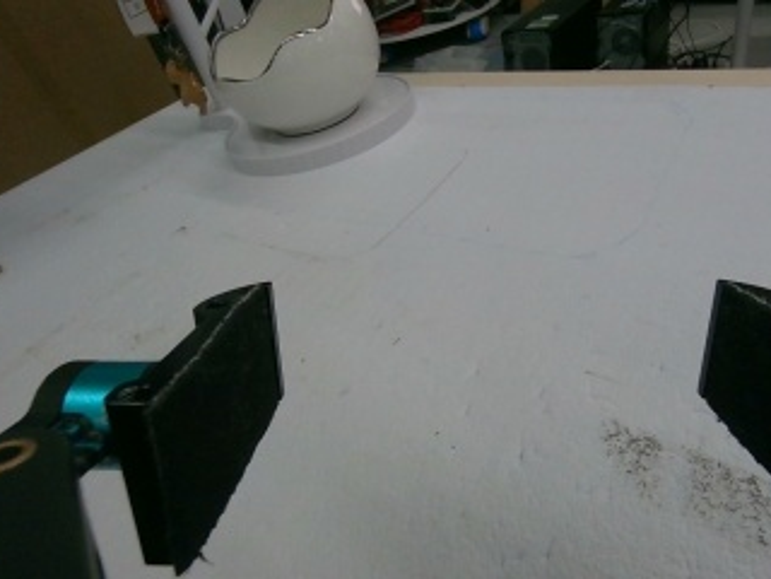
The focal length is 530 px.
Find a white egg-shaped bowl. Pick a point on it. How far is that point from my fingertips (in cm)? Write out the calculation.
Where the fingertips would meet: at (477, 319), depth ≈ 11.2 cm
White egg-shaped bowl: at (295, 61), depth ≈ 35.9 cm
Ahead = object depth - fingertip depth = 35.9 - 11.2 = 24.7 cm
Right of the fingertips ≈ -10.5 cm
Down from the fingertips ≈ -16.3 cm
Total distance = sqrt(ahead^2 + right^2 + down^2) = sqrt(24.7^2 + (-10.5)^2 + (-16.3)^2) = 31.4 cm
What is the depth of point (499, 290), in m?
0.243
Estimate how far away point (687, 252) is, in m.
0.234
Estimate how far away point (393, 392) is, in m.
0.211
